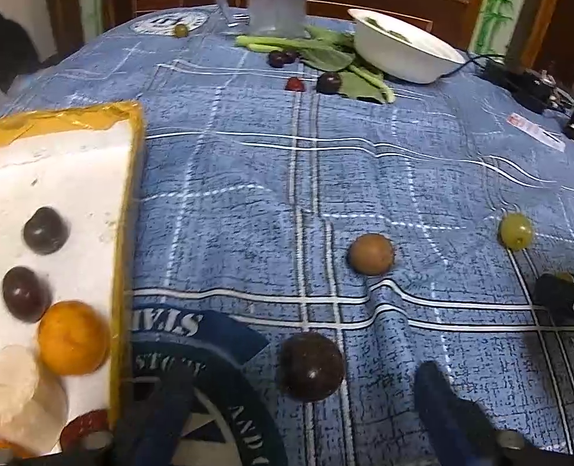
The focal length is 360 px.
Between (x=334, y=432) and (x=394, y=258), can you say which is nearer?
(x=334, y=432)

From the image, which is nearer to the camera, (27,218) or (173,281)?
(173,281)

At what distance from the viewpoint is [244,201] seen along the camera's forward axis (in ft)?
0.687

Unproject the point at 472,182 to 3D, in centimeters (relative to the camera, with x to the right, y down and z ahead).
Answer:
(14.5, -4.3, 25.9)

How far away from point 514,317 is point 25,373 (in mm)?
242

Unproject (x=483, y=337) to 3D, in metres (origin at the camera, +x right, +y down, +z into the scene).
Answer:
(0.103, 0.053, 0.165)

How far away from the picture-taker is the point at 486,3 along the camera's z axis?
0.953 metres

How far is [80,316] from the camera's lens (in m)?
0.128

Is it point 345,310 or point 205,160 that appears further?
point 205,160

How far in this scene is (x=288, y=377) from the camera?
5.24 inches

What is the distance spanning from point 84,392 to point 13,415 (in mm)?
37

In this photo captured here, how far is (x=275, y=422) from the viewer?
13.1 cm

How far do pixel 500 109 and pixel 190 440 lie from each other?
0.484m

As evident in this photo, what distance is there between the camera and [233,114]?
0.291 meters

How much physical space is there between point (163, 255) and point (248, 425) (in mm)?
98

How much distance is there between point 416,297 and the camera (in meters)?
0.179

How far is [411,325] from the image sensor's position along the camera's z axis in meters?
0.166

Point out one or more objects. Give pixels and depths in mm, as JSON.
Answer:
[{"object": "brown fruit", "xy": [371, 254], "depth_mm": 174}, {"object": "dark plum", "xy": [310, 366], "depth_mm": 132}, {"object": "green grape", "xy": [515, 230], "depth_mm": 204}]
